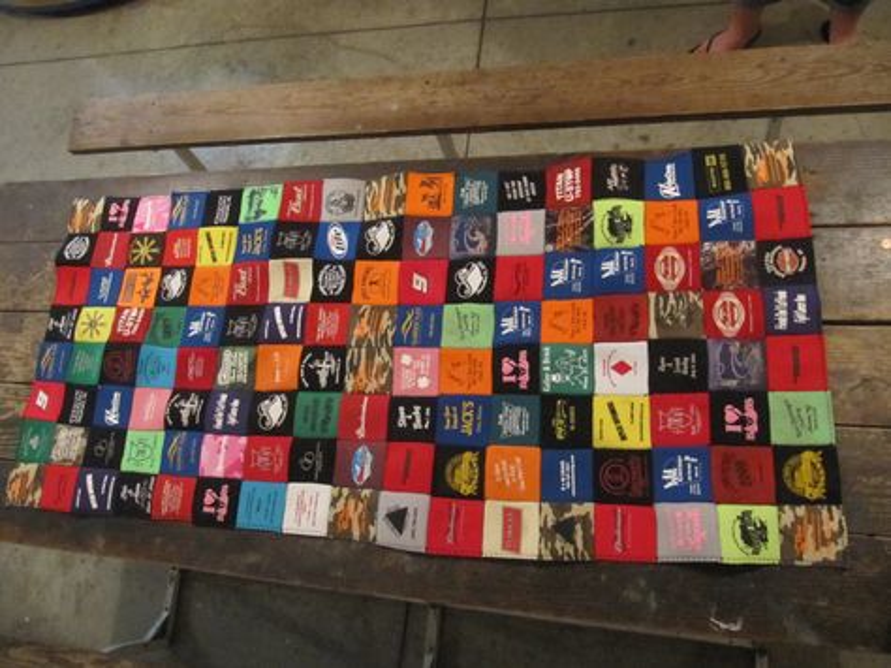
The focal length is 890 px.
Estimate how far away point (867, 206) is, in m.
1.51
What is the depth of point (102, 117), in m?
1.95
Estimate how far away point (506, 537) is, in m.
1.45
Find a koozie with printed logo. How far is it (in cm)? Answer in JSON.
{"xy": [801, 418], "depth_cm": 139.8}
